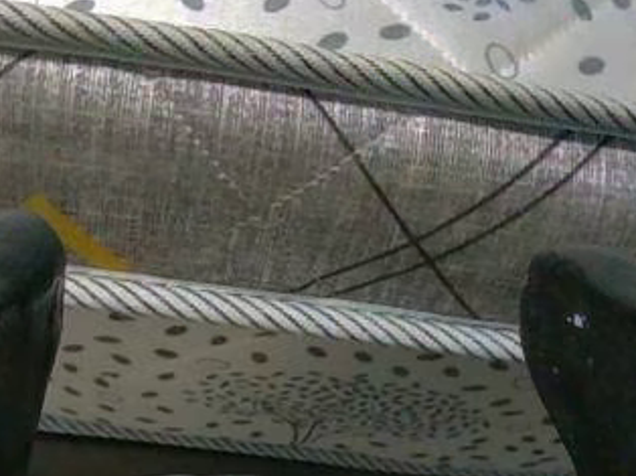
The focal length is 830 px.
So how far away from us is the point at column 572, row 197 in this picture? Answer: 8.5 in.
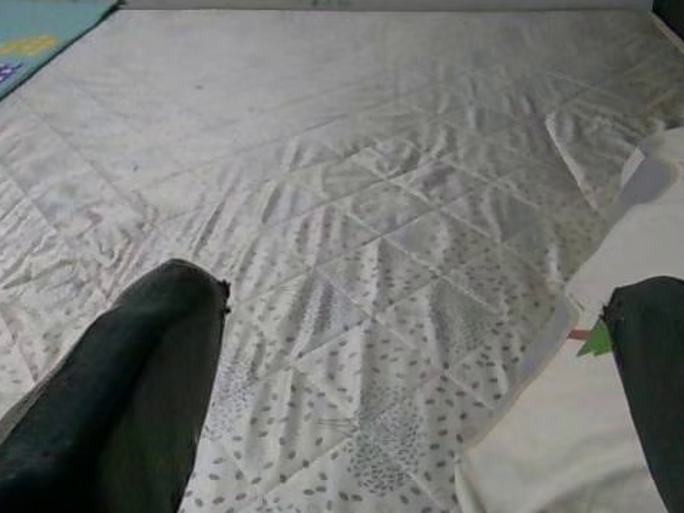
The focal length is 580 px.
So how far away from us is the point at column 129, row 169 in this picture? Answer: 32.7 in.
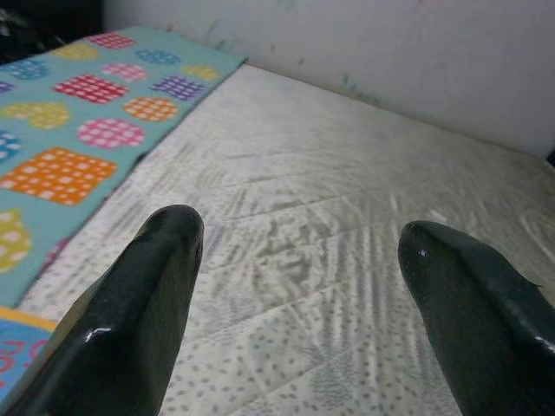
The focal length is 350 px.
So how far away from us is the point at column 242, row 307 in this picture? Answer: 19.0 in.
